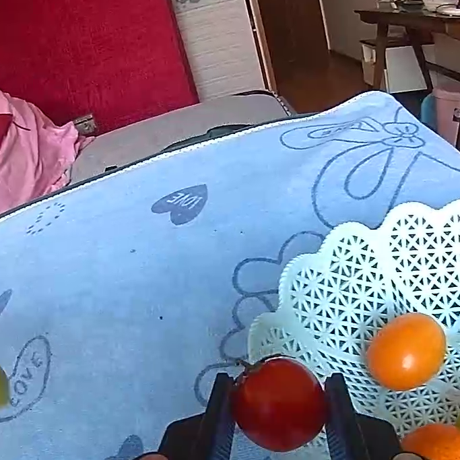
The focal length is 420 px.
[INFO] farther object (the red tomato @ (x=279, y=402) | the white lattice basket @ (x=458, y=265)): the white lattice basket
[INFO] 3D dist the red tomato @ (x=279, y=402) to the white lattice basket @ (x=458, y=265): 7 inches
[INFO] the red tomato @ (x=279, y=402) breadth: 1 inch
